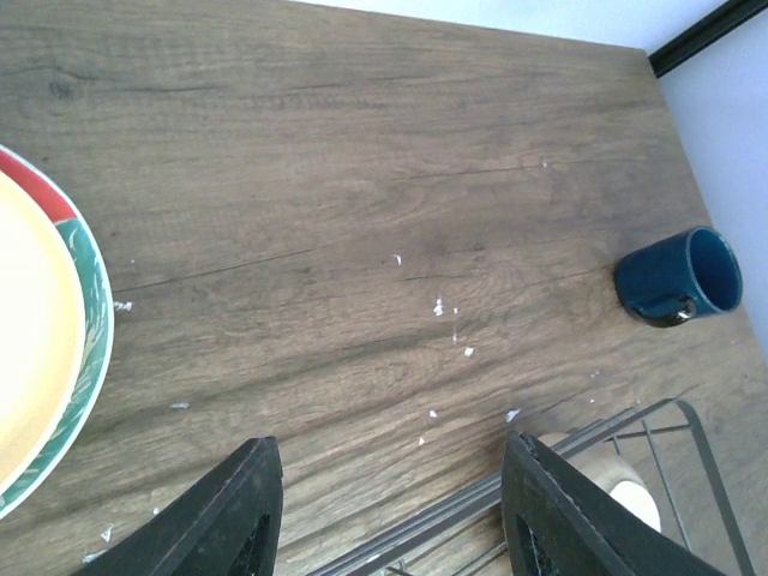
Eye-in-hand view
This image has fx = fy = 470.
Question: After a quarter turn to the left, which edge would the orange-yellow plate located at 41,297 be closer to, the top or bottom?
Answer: bottom

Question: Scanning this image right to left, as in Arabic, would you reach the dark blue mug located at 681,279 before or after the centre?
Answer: before

